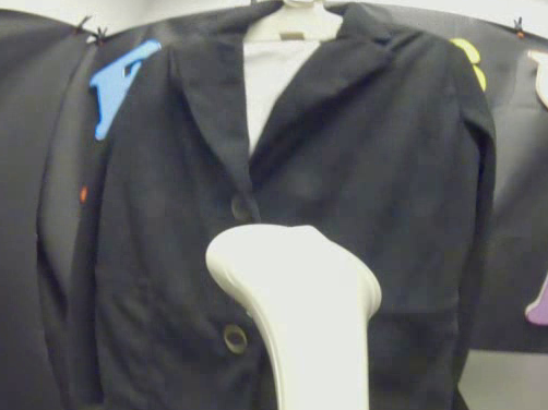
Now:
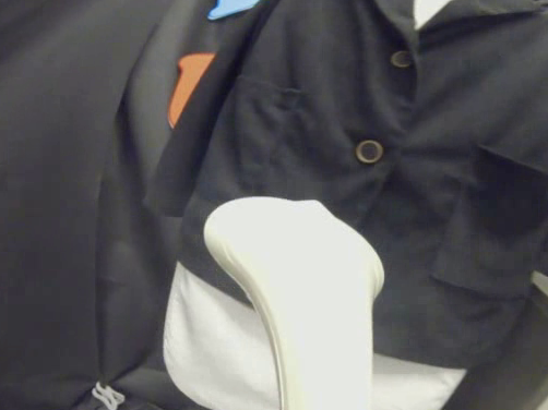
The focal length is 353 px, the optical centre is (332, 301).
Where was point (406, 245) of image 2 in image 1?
out of view
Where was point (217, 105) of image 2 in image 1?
[91, 296]
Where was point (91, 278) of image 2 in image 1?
out of view
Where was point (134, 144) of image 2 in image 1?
[63, 292]
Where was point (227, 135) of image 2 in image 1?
[108, 333]
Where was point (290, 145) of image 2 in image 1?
[164, 339]
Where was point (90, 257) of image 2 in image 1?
[58, 405]
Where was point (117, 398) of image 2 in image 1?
out of view
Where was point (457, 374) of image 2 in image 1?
out of view
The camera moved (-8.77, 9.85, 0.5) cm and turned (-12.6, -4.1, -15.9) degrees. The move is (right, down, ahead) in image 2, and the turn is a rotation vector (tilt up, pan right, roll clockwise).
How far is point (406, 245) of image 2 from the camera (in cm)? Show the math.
In image 1: out of view, so can't triangulate
Depth by eye ≈ 31.2 cm
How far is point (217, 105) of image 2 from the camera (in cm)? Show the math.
In image 1: (91, 296)
Lens distortion: too large to triangulate
Depth by eye ≈ 29.8 cm
